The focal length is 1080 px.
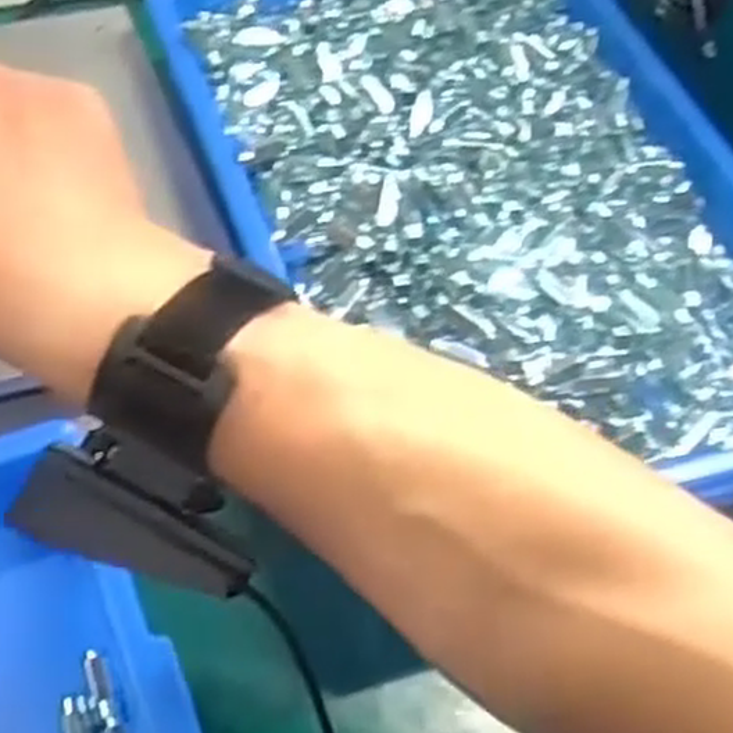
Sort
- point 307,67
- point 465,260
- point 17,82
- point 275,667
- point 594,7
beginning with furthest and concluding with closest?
point 594,7
point 307,67
point 465,260
point 275,667
point 17,82

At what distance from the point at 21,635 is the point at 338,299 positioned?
0.189 meters

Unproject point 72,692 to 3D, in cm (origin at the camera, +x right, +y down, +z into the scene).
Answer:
(-10.8, 12.0, 39.5)

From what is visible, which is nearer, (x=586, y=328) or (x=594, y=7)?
(x=586, y=328)

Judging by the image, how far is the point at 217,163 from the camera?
0.500 m

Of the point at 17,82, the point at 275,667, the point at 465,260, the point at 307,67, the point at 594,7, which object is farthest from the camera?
the point at 594,7

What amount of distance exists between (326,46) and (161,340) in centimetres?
29.4

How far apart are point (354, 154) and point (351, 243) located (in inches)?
2.02

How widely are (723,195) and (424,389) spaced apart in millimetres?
299

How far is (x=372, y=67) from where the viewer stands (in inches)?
20.68

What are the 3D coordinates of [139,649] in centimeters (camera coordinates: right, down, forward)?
(-7.9, 9.8, 37.4)

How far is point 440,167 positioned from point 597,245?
79mm

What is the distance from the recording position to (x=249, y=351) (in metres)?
0.286

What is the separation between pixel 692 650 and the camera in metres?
0.250

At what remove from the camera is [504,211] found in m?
0.488

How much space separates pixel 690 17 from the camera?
592 millimetres

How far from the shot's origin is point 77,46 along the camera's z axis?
58.5 cm

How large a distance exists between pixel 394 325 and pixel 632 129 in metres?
0.177

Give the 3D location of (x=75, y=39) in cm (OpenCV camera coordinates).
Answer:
(-15.9, -17.9, 58.9)

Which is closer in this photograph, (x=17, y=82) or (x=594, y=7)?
(x=17, y=82)

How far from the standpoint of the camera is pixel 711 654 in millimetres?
249

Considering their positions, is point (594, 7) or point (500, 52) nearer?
point (500, 52)

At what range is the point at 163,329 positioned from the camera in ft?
0.932
